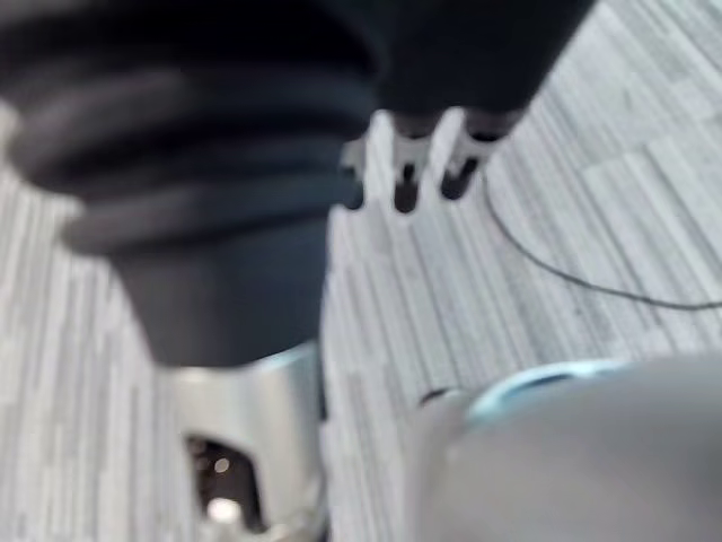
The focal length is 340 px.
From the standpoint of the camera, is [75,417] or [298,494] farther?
[75,417]

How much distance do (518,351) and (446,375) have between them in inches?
4.55

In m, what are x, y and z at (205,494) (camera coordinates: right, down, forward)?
(-0.042, 0.061, 0.097)

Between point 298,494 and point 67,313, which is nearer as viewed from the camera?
point 298,494

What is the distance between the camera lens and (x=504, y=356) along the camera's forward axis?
52.3 centimetres

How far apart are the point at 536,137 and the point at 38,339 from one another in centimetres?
156.1

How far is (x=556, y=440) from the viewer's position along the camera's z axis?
0.17m

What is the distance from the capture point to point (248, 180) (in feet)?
0.16

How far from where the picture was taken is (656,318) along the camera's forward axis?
45.6 cm

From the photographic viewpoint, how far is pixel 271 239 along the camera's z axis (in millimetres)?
54

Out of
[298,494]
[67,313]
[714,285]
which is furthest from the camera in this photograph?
[67,313]

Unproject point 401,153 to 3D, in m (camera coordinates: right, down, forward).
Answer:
(0.018, -0.049, 0.126)

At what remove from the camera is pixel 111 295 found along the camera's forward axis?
1.04 meters

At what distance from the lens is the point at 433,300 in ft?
1.96

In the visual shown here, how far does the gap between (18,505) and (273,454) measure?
4.500 feet

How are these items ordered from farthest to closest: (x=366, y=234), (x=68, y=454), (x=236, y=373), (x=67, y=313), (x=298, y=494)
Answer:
(x=67, y=313)
(x=68, y=454)
(x=366, y=234)
(x=298, y=494)
(x=236, y=373)

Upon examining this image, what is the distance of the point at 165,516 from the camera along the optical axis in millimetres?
704

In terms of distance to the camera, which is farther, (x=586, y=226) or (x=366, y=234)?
(x=366, y=234)

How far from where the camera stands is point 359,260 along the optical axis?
68.9cm

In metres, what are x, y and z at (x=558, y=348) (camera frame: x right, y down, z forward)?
(0.303, 0.095, 0.495)

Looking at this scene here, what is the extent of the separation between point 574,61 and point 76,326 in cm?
146.1

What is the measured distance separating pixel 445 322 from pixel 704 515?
0.47 meters

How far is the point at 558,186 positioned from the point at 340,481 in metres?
0.61
